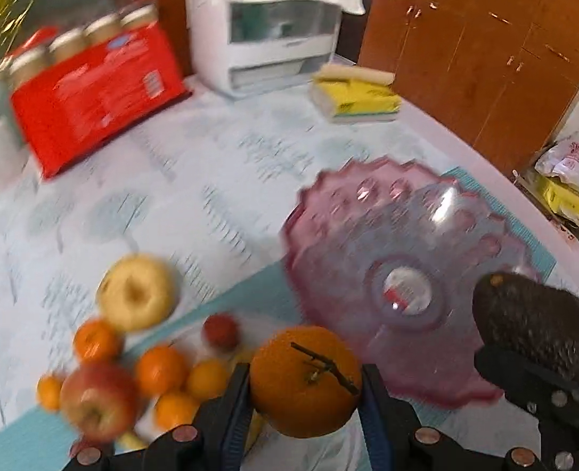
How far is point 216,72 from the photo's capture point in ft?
1.714

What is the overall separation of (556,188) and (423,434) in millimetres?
1666

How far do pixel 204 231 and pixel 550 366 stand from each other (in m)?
0.340

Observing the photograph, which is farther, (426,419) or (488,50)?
(488,50)

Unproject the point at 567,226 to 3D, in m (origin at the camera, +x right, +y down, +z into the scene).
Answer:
(1.316, -0.110, 1.158)

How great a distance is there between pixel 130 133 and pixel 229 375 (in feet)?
1.424

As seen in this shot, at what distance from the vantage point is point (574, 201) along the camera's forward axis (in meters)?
1.124

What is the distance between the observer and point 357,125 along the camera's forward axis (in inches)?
21.26

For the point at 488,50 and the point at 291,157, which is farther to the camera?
the point at 488,50

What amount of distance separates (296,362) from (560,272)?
51.1 centimetres

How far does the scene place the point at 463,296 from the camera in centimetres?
32.4

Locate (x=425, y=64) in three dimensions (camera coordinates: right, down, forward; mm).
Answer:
(815, -1098, 1719)

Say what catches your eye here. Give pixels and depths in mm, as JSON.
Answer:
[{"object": "stemmed orange tangerine", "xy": [305, 381], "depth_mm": 90}]

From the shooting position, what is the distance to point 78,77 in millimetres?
369

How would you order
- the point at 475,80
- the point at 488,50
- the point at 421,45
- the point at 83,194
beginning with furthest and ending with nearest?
the point at 421,45, the point at 475,80, the point at 488,50, the point at 83,194

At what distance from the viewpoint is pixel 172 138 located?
0.474 metres

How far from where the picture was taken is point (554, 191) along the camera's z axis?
1.160 metres

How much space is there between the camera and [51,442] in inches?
7.69
